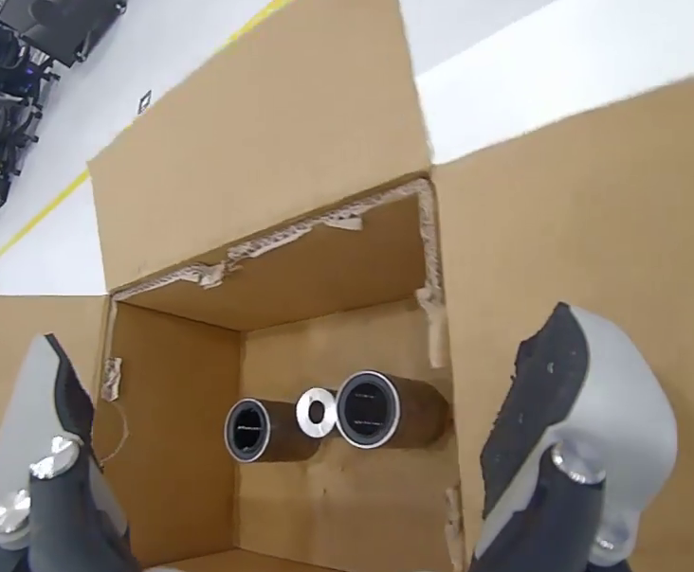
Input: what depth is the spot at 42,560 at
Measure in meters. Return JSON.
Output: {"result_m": 0.060}
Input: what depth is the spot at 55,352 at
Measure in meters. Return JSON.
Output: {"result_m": 0.099}
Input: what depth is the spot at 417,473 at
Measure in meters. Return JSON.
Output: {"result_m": 0.334}
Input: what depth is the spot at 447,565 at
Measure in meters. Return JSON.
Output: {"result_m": 0.302}
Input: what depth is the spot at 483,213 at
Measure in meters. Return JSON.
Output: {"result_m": 0.188}
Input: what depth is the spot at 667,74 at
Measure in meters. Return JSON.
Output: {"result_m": 0.317}
